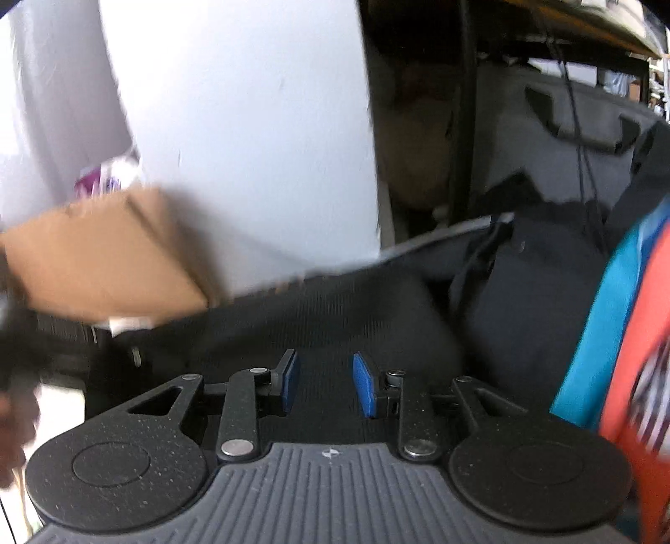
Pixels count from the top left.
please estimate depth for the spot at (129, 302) 367 mm
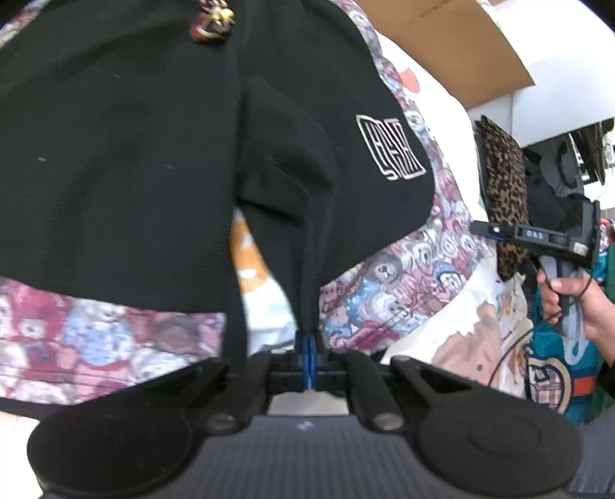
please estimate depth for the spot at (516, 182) 411 mm
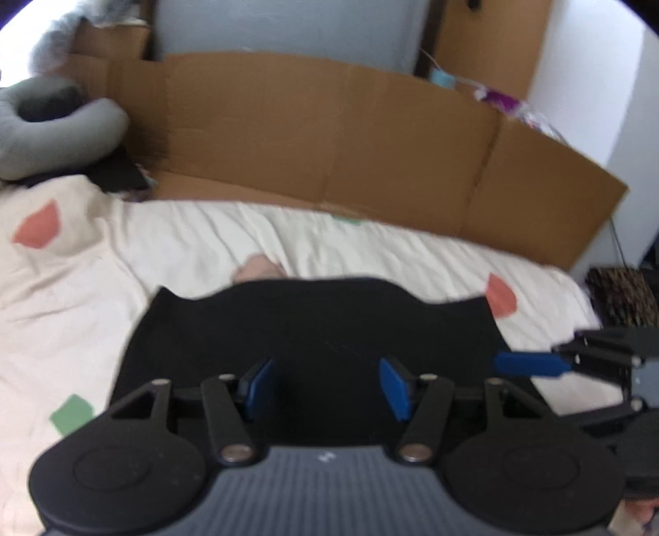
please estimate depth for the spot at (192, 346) 188 mm
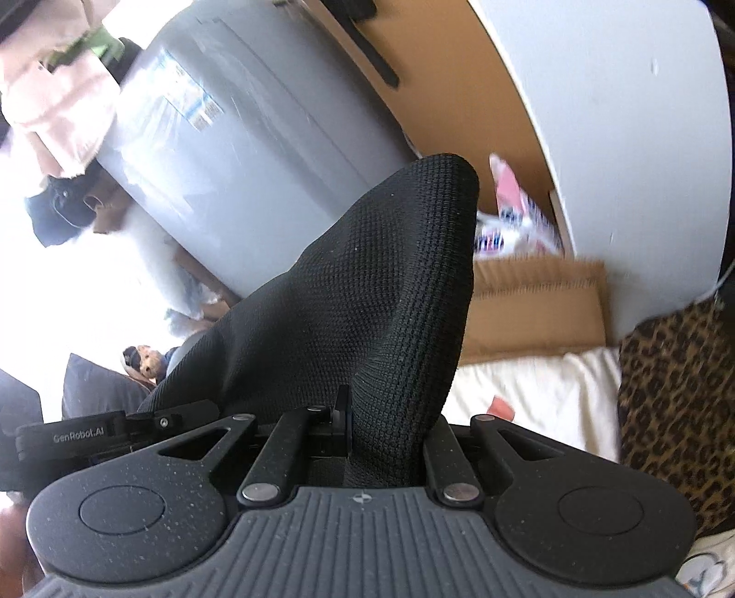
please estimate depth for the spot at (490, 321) 472 mm
